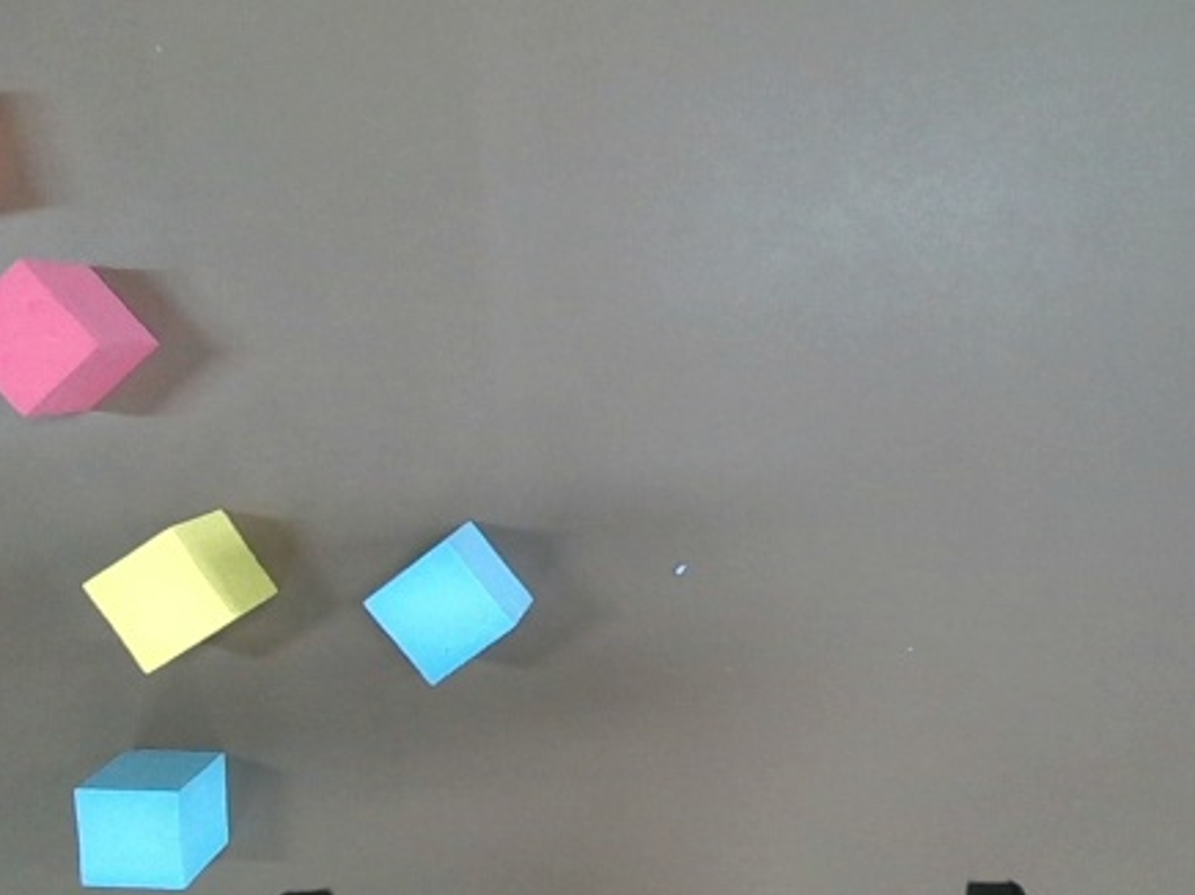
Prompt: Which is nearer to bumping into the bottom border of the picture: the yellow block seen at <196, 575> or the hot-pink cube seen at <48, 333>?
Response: The yellow block

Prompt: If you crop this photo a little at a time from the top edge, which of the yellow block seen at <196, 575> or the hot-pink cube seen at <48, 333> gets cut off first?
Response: The hot-pink cube

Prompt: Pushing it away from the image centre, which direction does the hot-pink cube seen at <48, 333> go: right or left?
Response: Left

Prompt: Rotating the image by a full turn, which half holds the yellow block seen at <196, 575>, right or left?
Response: Left

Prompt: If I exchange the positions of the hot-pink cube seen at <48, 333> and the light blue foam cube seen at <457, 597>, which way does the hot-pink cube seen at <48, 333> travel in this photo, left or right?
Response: Right

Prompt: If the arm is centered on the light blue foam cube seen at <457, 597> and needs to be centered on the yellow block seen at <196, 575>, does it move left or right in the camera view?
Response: Left

